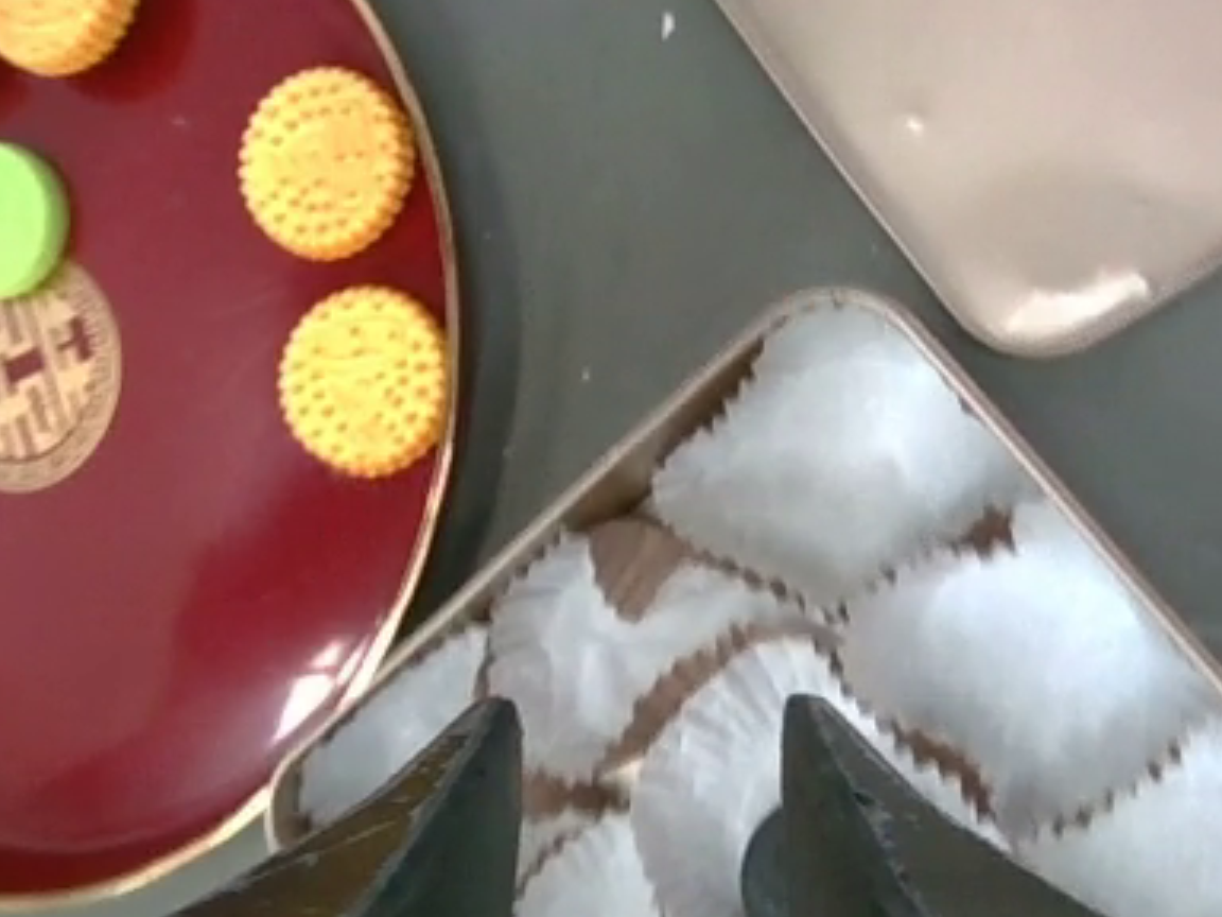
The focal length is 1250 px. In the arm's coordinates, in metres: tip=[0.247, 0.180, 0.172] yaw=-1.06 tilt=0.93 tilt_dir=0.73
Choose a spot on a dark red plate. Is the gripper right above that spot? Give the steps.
Dark red plate: pixel (173, 705)
Going straight down, the gripper lands at: (822, 661)
Error right in the image ≈ -0.184 m
Error up in the image ≈ -0.019 m
Image right, in the arm's axes = (cos(yaw), sin(yaw)) = (cos(-1.06), sin(-1.06)) = (0.489, -0.872)
Image up, in the arm's axes = (-sin(yaw), cos(yaw)) = (0.872, 0.489)
Move = error right × image right + error up × image up = -0.184 × (0.489, -0.872) + (-0.019) × (0.872, 0.489) = (-0.107, 0.151) m
Goal = tip + move = (0.247, 0.180) + (-0.107, 0.151) = (0.140, 0.331) m
Distance to move = √((-0.107)² + 0.151²) = 0.185 m
Lined up (within 0.02 m)? 0.185 ≥ 0.02, so no
